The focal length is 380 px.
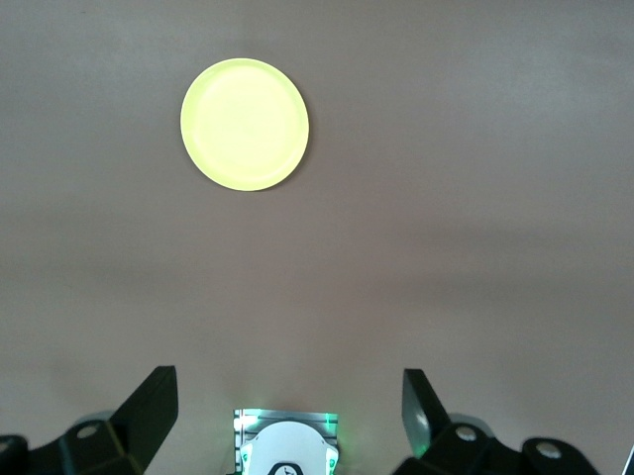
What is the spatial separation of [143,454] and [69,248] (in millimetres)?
620

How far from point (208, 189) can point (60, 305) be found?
0.34m

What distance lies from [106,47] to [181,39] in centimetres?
10.9

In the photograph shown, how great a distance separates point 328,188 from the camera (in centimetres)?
59.3

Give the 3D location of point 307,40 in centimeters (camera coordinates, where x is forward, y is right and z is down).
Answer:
(53.5, -1.7, -28.0)

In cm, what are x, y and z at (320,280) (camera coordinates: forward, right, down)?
(63.5, 0.2, 6.9)

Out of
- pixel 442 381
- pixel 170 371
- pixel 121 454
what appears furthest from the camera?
pixel 442 381

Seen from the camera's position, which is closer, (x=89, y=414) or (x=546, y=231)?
(x=546, y=231)

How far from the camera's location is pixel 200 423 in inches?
28.30

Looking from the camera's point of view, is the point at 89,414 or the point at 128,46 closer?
the point at 128,46

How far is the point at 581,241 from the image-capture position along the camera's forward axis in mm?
610

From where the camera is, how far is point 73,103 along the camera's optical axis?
56.2 centimetres

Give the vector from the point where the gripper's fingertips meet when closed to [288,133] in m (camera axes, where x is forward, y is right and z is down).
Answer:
(0.405, -0.035, -0.217)

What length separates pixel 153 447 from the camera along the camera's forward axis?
0.415ft

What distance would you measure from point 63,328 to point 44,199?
0.23 m

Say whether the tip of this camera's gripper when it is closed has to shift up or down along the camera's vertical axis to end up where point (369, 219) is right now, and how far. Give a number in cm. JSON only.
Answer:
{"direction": "up", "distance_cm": 9.1}

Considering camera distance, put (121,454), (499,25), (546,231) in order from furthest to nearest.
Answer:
(546,231)
(499,25)
(121,454)

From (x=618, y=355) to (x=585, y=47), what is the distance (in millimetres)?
513

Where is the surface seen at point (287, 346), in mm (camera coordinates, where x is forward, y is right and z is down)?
(670, -55, 189)

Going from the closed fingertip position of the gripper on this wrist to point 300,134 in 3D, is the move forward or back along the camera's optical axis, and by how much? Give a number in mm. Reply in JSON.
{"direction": "forward", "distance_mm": 401}

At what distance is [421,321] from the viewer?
25.69 inches

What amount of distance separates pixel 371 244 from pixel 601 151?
1.219 ft

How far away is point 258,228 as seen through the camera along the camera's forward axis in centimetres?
61.2

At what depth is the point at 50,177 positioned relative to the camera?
59.3cm

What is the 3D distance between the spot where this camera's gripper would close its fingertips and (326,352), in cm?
52.8

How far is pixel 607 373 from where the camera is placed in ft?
2.21

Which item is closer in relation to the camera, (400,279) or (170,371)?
(170,371)
